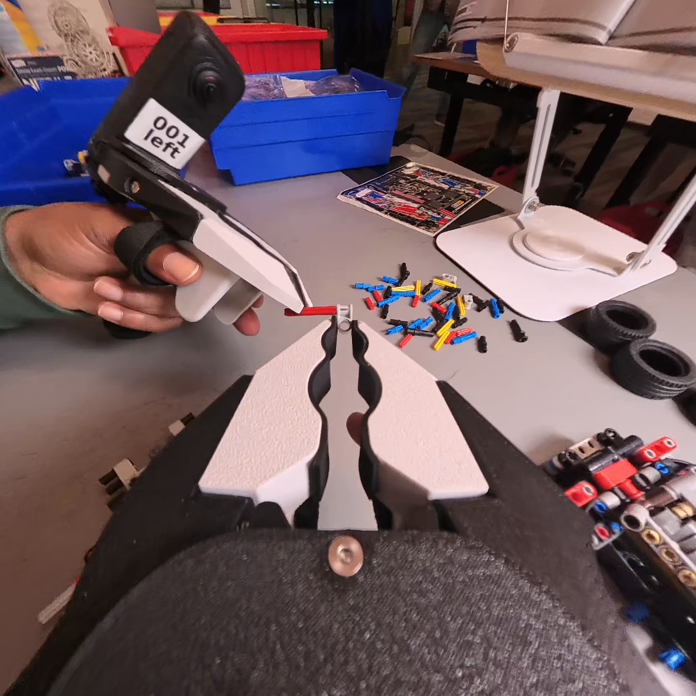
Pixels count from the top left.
Operator: distance from camera to the red axle @ <317, 310>?
Robot: about 0.157 m
Operator: Camera-to-table @ <110, 377> range?
Robot: about 0.228 m
Operator: Give an estimate of the distance between the red axle @ <317, 310> and the table @ <110, 377>.
Robot: about 0.187 m
